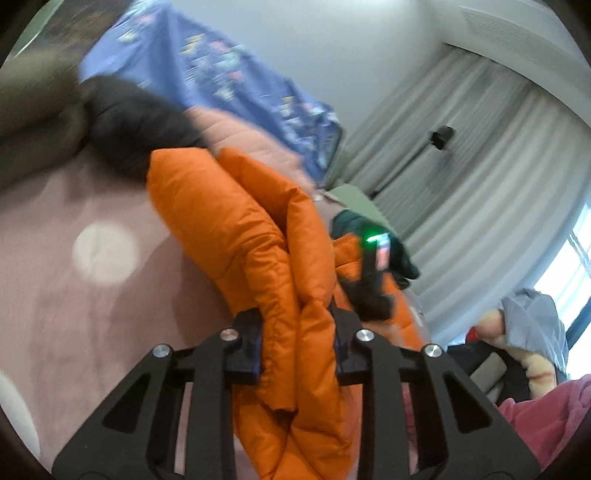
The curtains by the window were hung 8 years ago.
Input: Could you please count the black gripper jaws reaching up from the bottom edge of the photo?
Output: Two
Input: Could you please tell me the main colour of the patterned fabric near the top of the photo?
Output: Blue
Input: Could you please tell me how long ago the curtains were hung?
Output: 8 years ago
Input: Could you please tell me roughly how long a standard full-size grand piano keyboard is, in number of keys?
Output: A standard piano keyboard is 88 keys long.
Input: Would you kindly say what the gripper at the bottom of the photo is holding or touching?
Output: An orange puffer jacket
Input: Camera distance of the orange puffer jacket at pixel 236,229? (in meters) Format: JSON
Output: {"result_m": 0.11}
